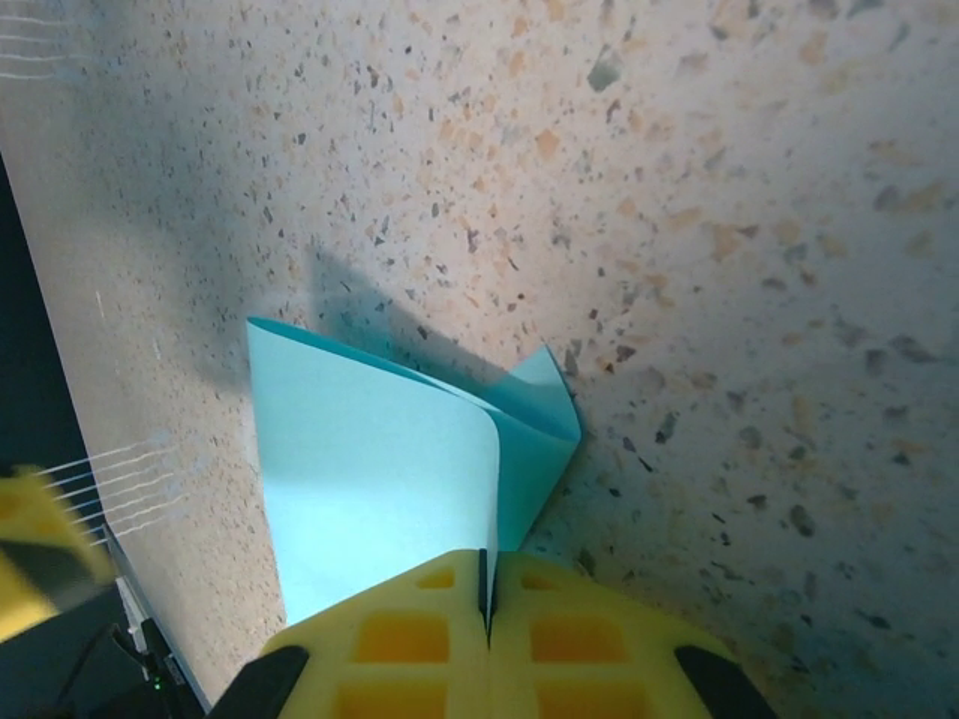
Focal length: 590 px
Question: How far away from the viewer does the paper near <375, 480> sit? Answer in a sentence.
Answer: Its depth is about 4.8 inches.

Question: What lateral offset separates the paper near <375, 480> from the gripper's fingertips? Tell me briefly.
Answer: 0.9 inches to the left or so.

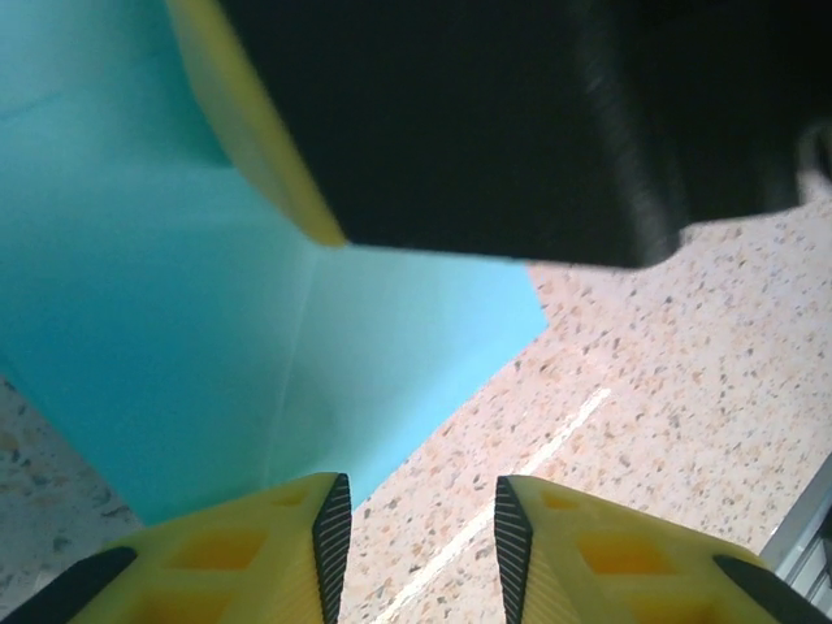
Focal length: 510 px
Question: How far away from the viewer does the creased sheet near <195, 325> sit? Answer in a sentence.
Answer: Its depth is about 3.5 inches.

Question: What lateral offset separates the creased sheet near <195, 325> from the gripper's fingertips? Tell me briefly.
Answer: 1.6 inches to the left or so.

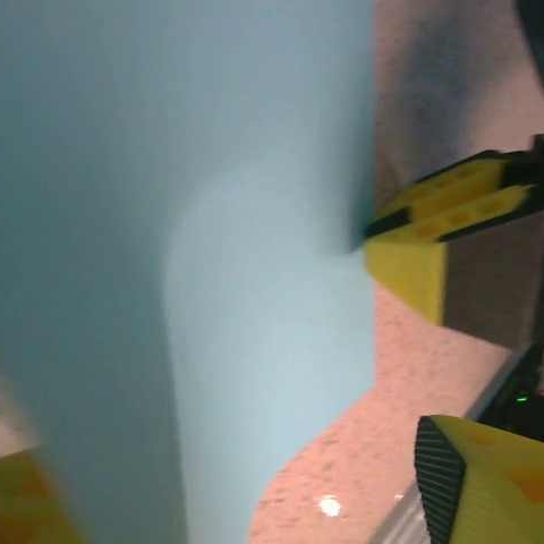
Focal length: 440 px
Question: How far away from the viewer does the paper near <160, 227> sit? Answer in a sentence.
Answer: Its depth is about 4.8 inches.

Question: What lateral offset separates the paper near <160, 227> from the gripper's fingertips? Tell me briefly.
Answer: 1.5 inches to the left or so.

